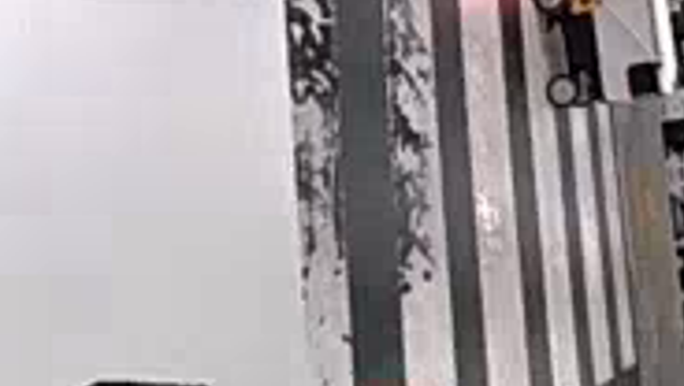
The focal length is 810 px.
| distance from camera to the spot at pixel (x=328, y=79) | 230 cm |
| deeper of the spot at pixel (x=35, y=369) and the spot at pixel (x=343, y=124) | The spot at pixel (x=343, y=124) |
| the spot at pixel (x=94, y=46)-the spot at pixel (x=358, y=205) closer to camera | The spot at pixel (x=94, y=46) |
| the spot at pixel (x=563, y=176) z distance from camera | 462 cm |
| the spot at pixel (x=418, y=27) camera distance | 292 cm |
